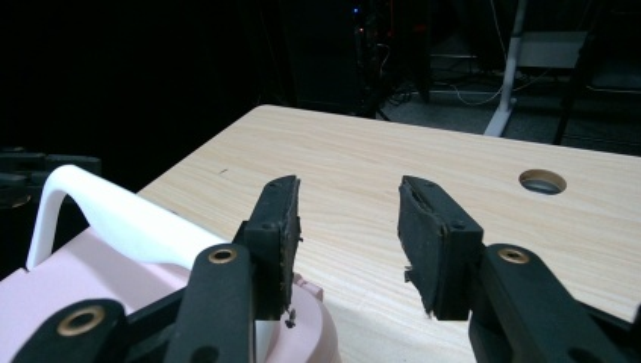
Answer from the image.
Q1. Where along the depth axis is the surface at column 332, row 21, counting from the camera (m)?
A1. 1.489 metres

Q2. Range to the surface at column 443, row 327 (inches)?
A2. 11.4 inches

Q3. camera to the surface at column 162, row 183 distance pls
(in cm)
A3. 55.2 centimetres

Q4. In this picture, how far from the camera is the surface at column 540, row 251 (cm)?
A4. 32.9 centimetres

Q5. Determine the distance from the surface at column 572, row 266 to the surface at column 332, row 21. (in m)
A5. 1.441 metres

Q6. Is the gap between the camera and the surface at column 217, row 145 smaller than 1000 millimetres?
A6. yes

